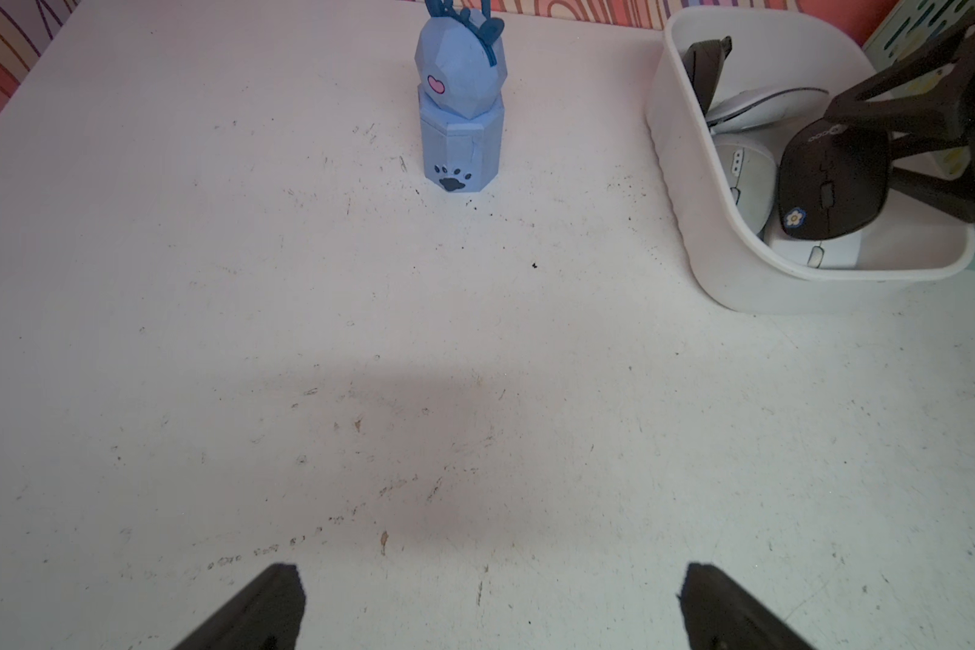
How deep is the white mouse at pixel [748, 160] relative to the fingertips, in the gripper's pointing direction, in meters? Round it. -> Something like 0.27 meters.
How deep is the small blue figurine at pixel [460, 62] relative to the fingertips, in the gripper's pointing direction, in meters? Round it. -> Something like 0.23 meters.
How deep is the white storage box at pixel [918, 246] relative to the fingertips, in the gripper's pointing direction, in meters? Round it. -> Something like 0.21 meters.
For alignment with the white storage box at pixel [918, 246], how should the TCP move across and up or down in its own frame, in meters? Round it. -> In the end effector's frame, pointing the fingers straight at the white storage box at pixel [918, 246] calls for a shift of 0.29 meters to the right and 0.03 meters up.
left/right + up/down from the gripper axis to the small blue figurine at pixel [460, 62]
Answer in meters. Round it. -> The gripper should go 0.02 meters to the left and 0.13 meters up.
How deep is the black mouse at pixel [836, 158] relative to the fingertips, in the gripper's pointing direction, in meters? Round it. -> Something like 0.24 meters.
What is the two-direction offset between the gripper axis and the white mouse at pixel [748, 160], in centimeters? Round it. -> To center the white mouse at pixel [748, 160] on the tool axis, the gripper moves 19 centimeters to the right and 7 centimeters up.
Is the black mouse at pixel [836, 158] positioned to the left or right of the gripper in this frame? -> right
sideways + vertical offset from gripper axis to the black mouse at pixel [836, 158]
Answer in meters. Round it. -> The in-plane displacement from the gripper axis to the black mouse at pixel [836, 158] amounts to 0.24 meters to the right and 0.08 meters up.
